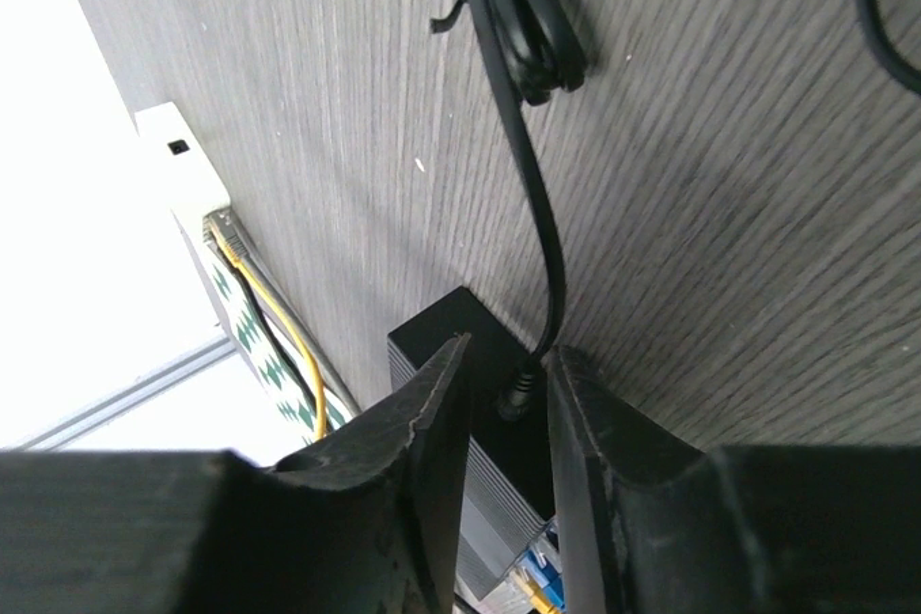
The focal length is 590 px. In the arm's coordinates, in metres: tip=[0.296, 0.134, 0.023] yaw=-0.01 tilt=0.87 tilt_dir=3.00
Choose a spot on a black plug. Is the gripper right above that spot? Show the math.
Black plug: at (519, 401)
Going straight down, the gripper lands at: (513, 352)
Offset right in the image ≈ 0.010 m
Offset up in the image ≈ -0.004 m
Image right, in the arm's axes = (cos(yaw), sin(yaw)) = (cos(-0.01), sin(-0.01)) = (1.000, -0.010)
Image up, in the arm's axes = (-sin(yaw), cos(yaw)) = (0.010, 1.000)
Move = offset right · image right + offset up · image up = 0.010 · (1.000, -0.010) + (-0.004) · (0.010, 1.000) = (0.010, -0.004) m
New position = tip + move = (0.296, 0.134) + (0.010, -0.004) = (0.306, 0.130) m
Distance to move = √(0.010² + (-0.004)²) = 0.011 m
Lined up (within 0.02 m)? 0.011 < 0.02, so yes
